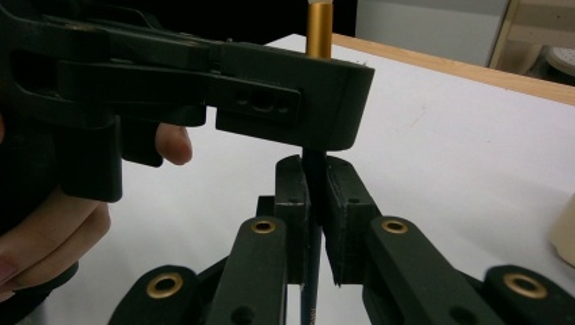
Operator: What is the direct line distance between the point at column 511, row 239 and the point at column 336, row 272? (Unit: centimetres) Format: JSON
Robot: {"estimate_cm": 17.1}
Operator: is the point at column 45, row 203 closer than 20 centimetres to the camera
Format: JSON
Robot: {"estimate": true}
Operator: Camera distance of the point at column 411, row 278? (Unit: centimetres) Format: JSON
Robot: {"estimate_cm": 6.6}
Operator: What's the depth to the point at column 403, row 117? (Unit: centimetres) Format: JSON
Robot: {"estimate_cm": 33.3}
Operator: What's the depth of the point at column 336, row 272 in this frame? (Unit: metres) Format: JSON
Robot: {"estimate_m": 0.101}
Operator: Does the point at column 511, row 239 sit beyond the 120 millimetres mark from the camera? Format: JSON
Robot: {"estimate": true}
